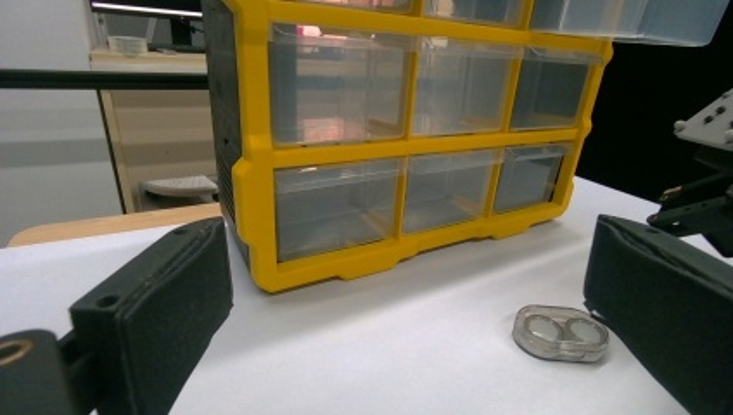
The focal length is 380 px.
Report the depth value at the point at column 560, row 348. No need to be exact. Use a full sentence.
The distance from the camera to the point at column 560, row 348 comes out to 10 in.
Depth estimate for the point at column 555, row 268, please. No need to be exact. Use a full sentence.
The depth at the point at column 555, row 268 is 15 in.
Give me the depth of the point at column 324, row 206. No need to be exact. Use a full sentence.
In this image, the depth of the point at column 324, row 206 is roughly 12 in.
